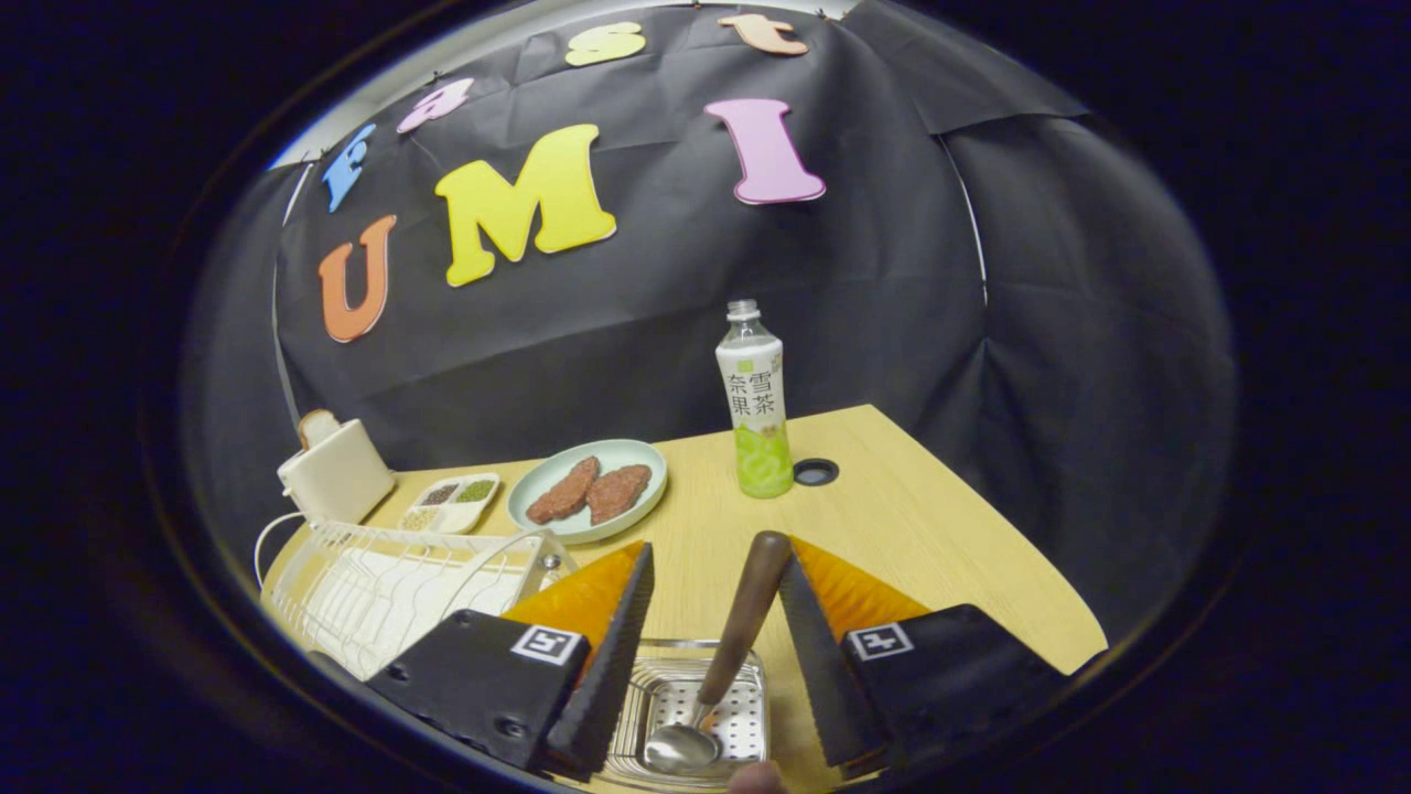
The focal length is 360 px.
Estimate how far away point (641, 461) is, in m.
0.453
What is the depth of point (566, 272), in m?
0.530
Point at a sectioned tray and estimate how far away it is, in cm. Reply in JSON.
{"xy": [449, 502], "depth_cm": 38.2}
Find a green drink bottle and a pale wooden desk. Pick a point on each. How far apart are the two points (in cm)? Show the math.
Green drink bottle: at (754, 404), depth ≈ 30.6 cm
Pale wooden desk: at (938, 542), depth ≈ 22.9 cm
Gap across the image ≈ 19.9 cm
Depth gap = 30.6 − 22.9 = 7.7 cm
Straight-line distance = √(gap across the image² + depth gap²) = √(19.9² + 7.7²) = 21.3 cm
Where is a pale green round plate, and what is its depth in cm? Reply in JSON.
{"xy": [639, 455], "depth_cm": 46.0}
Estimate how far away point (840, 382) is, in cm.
64.2
